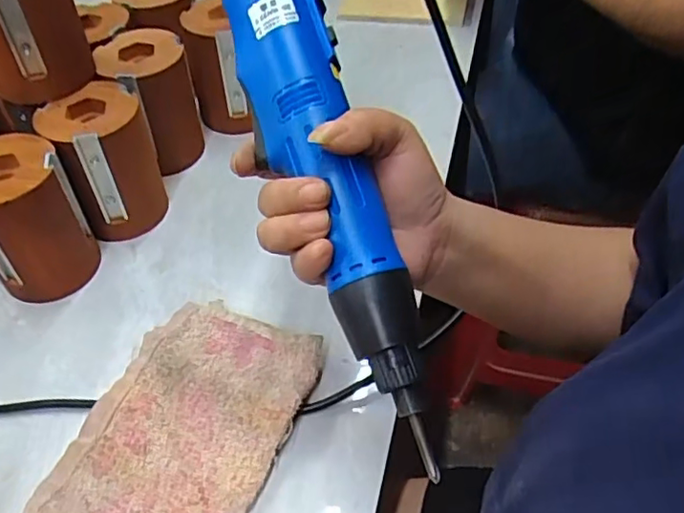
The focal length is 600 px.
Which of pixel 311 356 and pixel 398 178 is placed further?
pixel 311 356

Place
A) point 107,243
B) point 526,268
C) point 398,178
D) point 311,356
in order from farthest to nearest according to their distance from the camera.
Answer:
point 107,243 → point 311,356 → point 526,268 → point 398,178

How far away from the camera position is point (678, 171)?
299mm

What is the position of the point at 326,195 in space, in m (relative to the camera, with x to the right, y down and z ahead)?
(-0.008, -0.026, 0.270)

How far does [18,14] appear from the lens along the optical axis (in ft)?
1.35

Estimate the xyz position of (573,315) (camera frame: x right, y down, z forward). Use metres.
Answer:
(0.125, 0.035, 0.341)

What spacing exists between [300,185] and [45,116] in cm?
27.2

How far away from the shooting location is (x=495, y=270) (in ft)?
1.07

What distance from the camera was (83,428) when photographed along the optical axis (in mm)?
363

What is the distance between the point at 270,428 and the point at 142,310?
15.0 cm

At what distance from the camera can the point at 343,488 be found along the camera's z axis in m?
0.35

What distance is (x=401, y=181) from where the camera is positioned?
11.72 inches

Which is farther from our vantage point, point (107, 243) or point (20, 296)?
point (107, 243)

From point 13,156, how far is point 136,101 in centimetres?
9.8

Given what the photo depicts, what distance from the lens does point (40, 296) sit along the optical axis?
0.44 meters

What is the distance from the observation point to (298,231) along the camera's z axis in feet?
0.91

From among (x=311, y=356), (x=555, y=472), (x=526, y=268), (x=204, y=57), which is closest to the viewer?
(x=555, y=472)

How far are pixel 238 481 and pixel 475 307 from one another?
0.561 ft

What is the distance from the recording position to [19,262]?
41.4cm

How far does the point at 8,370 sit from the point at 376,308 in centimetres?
29.2

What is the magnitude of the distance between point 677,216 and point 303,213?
0.17 meters

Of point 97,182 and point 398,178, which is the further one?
point 97,182

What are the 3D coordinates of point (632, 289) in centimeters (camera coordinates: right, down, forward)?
(15.8, 2.1, 34.8)
